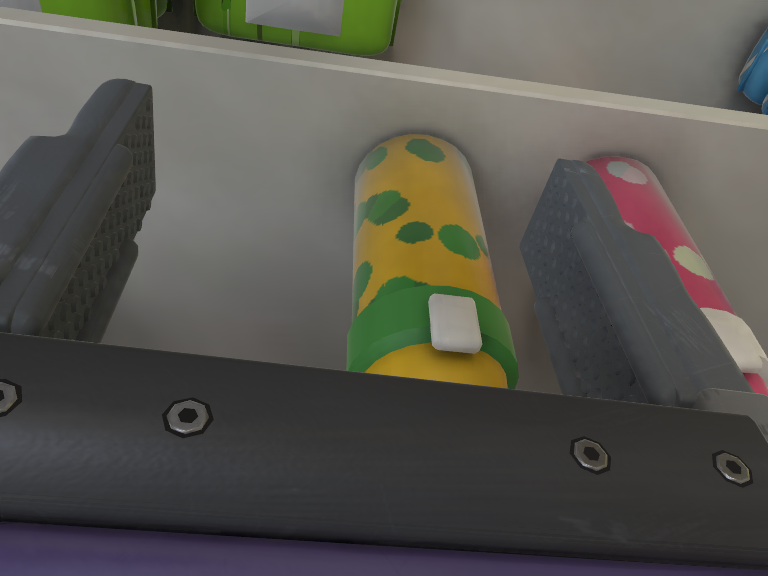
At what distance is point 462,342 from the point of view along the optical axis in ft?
0.81

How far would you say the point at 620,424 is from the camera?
72 mm

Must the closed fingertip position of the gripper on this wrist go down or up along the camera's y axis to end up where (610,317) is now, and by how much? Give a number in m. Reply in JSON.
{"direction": "down", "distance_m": 0.034}

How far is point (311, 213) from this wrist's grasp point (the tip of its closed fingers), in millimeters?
266

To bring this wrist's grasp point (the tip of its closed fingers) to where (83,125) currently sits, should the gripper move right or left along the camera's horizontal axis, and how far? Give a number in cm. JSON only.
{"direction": "left", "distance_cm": 5.0}

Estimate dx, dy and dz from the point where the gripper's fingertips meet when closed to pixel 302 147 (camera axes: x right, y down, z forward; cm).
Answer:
(-4.3, -5.8, 22.6)

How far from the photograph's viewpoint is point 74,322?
10.3cm

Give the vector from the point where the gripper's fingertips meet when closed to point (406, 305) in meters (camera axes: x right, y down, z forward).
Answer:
(0.017, 0.036, 0.115)

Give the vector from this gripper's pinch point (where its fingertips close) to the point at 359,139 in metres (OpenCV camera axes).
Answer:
(-0.008, -0.063, 0.223)

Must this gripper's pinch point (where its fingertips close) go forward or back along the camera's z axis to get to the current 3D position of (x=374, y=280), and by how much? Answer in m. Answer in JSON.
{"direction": "forward", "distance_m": 0.141}

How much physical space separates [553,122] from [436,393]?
0.33 meters

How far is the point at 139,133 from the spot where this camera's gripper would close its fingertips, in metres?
0.05

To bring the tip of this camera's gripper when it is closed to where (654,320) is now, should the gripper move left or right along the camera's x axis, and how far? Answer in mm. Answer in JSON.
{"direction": "right", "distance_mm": 54}

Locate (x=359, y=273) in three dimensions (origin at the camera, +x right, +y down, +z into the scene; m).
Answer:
(-0.012, -0.007, 0.309)

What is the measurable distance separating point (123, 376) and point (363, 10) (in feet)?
1.88

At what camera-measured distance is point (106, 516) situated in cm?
5.2

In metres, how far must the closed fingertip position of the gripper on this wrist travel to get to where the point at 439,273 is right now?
0.14

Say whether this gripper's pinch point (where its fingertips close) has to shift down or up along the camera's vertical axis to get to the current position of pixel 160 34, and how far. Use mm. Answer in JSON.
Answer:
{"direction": "up", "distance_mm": 111}

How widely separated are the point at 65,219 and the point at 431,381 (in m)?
0.06

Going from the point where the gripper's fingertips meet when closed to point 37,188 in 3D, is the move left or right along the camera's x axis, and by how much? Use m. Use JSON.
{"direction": "left", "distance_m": 0.048}
